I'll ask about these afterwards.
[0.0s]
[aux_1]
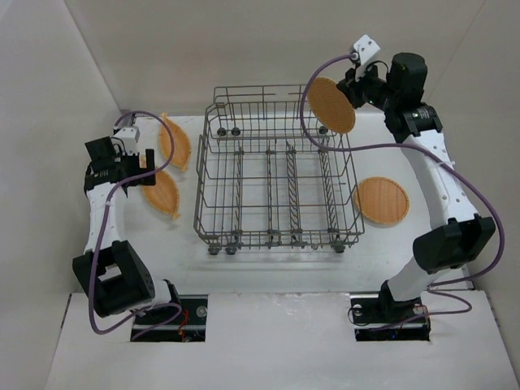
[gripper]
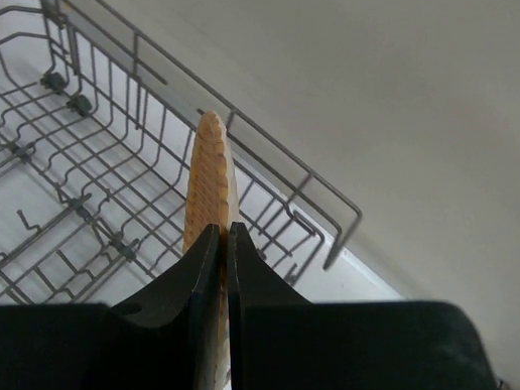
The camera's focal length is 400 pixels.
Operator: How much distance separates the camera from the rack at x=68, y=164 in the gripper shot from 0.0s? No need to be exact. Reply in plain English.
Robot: It's 21 inches away.
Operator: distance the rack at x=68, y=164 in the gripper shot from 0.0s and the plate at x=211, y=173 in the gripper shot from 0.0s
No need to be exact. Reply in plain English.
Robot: They're about 17 inches apart.
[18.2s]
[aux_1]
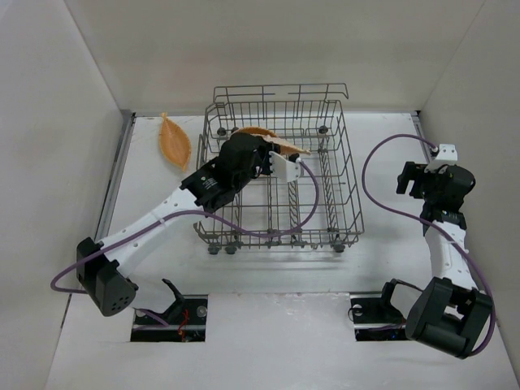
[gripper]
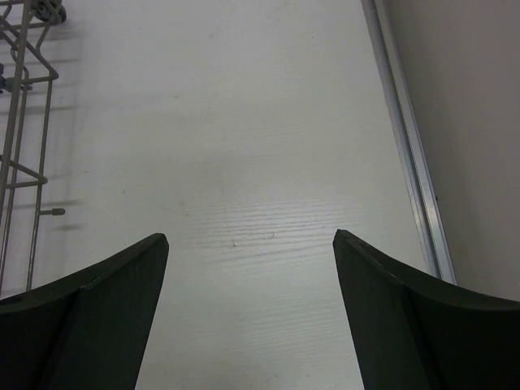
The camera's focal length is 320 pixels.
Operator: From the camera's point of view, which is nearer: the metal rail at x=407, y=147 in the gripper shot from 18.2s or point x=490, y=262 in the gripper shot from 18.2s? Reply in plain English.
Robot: It looks like point x=490, y=262 in the gripper shot from 18.2s is nearer.
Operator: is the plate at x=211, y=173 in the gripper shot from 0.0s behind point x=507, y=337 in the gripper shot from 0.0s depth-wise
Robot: no
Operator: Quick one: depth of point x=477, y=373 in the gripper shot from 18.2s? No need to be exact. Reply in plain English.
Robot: 2 inches, roughly.
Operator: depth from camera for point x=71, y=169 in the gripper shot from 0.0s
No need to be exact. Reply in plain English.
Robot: I'd estimate 20 inches.
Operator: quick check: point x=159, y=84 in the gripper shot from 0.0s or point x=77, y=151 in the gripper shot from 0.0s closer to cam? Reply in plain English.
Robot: Point x=77, y=151 in the gripper shot from 0.0s is nearer the lens.
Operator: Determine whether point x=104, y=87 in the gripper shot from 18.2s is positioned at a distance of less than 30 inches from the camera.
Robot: yes
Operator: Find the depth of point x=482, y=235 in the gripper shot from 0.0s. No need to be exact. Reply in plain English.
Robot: The camera is 18 inches from point x=482, y=235 in the gripper shot from 0.0s.
